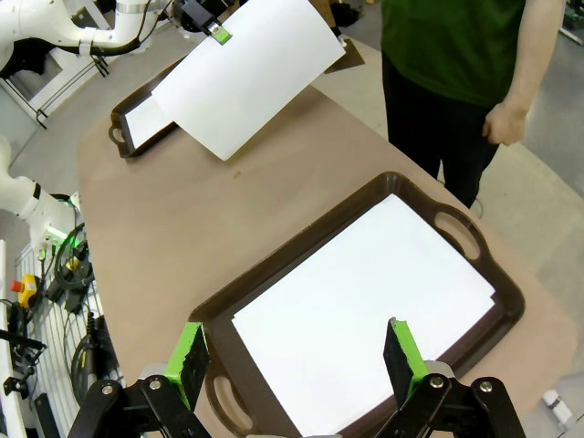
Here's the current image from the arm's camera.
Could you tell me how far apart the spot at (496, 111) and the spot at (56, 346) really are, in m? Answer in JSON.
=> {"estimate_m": 1.214}
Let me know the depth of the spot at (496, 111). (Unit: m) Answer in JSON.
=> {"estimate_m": 0.538}
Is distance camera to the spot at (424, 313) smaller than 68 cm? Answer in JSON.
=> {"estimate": true}
